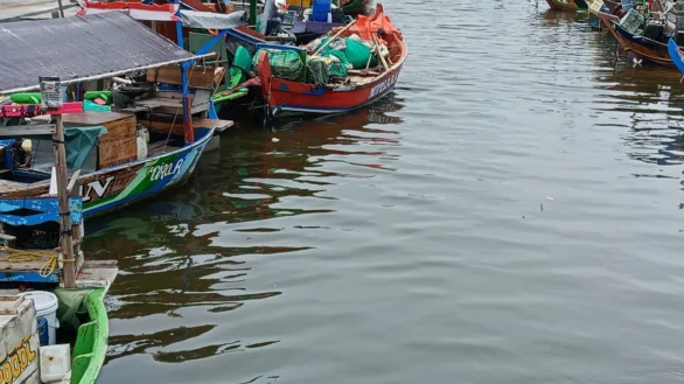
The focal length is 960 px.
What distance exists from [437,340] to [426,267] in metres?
2.04

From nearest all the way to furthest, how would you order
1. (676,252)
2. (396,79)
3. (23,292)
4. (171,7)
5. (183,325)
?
(23,292) → (183,325) → (676,252) → (171,7) → (396,79)

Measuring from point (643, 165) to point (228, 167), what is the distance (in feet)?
25.1

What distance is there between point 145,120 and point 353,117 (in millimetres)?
6354

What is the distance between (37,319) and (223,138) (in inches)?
425

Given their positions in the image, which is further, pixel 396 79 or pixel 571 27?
pixel 571 27

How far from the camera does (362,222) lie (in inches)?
555

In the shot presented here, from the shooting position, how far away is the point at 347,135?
19549mm

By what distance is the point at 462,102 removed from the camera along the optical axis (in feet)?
76.0

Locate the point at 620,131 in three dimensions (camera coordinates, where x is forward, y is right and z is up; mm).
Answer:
(20466, 6033, 1313)

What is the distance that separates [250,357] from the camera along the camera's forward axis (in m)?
10.0

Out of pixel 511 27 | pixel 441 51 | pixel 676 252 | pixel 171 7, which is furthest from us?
pixel 511 27

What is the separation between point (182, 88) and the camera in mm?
15352

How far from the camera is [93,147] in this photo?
43.0 ft

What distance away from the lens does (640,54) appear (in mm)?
28733

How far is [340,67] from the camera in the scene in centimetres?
2086

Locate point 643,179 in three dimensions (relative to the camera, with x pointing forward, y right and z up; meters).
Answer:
(16.63, 5.31, 0.22)

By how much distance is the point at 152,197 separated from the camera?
1488 cm

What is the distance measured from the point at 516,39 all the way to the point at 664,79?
28.7ft

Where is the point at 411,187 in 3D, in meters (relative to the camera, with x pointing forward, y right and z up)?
(15.88, 1.16, 0.08)

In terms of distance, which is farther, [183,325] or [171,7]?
[171,7]

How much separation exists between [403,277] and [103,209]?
445 centimetres

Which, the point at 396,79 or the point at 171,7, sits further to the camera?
the point at 396,79
